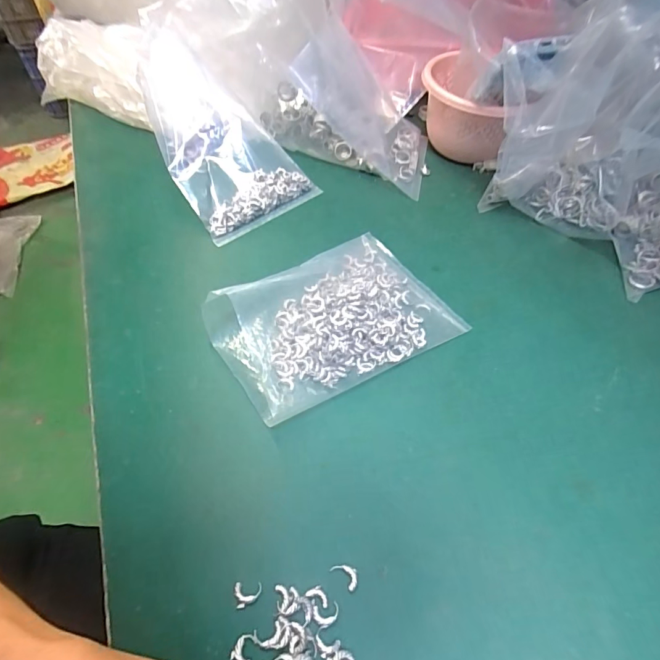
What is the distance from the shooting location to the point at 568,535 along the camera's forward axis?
0.273 m

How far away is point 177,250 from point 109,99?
0.295 meters

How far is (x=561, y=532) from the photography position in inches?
10.76

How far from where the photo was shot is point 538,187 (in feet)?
1.545

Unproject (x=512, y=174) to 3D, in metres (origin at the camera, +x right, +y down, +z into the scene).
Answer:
(0.199, -0.170, 0.447)

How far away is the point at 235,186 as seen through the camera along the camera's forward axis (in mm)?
435

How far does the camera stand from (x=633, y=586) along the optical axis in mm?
258

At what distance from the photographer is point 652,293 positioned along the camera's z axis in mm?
407

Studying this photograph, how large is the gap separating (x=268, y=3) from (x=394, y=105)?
0.202 m

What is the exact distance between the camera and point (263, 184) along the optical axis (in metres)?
0.462

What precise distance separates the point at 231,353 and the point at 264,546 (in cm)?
14.9

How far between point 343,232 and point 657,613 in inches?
15.17

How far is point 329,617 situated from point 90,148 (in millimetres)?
580

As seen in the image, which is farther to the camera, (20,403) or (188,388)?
(20,403)

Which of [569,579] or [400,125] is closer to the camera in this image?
[569,579]

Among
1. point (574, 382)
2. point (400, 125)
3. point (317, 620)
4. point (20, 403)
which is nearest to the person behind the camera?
point (317, 620)

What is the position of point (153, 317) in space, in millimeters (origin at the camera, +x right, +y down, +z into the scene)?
(-153, -10, 354)

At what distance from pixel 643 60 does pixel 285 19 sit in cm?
38.6

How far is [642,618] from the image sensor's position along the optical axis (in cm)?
24.8

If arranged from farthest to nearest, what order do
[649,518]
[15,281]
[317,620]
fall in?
[15,281] > [649,518] > [317,620]

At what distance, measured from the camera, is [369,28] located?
21.20 inches

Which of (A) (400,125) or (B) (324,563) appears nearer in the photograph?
(B) (324,563)

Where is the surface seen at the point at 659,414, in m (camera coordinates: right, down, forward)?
(0.265, 0.068, 0.330)
